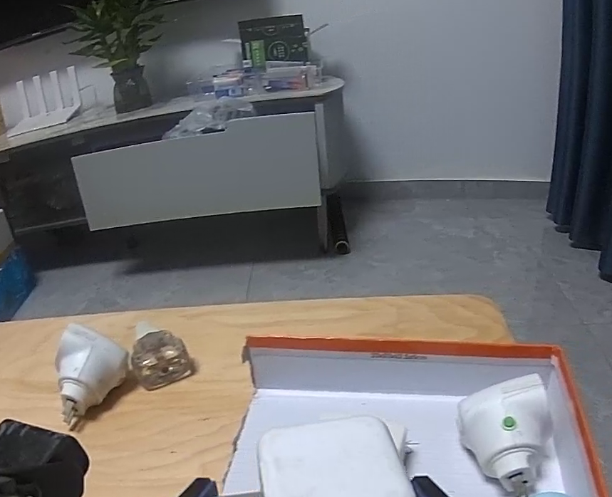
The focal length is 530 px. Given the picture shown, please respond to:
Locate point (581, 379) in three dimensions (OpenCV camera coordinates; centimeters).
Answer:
(54.2, 23.4, 92.4)

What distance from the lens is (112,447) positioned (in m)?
0.354

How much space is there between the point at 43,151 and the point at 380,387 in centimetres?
133.2

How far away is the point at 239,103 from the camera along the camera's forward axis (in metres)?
1.237

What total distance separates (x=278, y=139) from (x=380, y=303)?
0.776 meters

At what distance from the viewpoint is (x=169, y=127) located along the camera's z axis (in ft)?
4.281

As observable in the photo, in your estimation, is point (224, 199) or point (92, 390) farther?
point (224, 199)

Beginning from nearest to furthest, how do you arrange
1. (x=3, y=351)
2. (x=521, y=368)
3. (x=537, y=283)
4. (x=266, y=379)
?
(x=521, y=368), (x=266, y=379), (x=3, y=351), (x=537, y=283)

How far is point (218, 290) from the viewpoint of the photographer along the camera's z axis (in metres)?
1.327

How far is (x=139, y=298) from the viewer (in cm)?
132.7

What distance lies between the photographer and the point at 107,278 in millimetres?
1447

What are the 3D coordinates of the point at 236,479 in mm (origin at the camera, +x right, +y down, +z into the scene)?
(-45, 147, 318)

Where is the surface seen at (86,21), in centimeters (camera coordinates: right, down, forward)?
(-58.3, -64.9, 128.0)

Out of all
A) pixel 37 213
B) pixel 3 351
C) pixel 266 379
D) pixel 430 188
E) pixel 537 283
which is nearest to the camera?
pixel 266 379

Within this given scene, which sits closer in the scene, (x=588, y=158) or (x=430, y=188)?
(x=588, y=158)

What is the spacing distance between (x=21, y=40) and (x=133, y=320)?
4.592ft

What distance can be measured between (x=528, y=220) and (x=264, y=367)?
4.709 ft

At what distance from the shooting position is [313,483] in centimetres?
11.9

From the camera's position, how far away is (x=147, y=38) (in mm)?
1377

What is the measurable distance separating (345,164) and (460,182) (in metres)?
0.471

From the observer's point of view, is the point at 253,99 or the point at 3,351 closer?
the point at 3,351

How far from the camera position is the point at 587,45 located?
1268mm

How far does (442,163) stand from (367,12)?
0.552 metres
